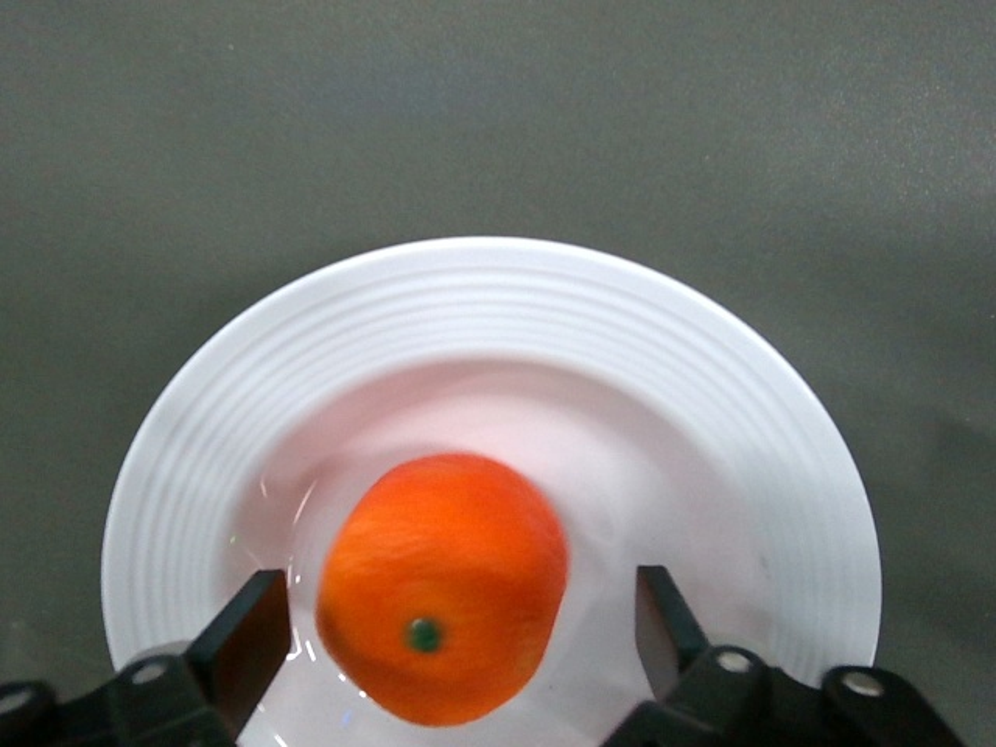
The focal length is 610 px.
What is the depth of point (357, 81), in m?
0.169
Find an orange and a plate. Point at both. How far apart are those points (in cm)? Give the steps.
Orange: pixel (444, 575), depth ≈ 13.5 cm
Plate: pixel (679, 447), depth ≈ 16.6 cm
Gap in the image plane ≈ 6.7 cm
Depth gap = 16.6 − 13.5 = 3.1 cm
Distance = √(gap in the image plane² + depth gap²) = √(6.7² + 3.1²) = 7.4 cm
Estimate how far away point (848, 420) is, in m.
0.187
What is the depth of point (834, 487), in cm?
16.0
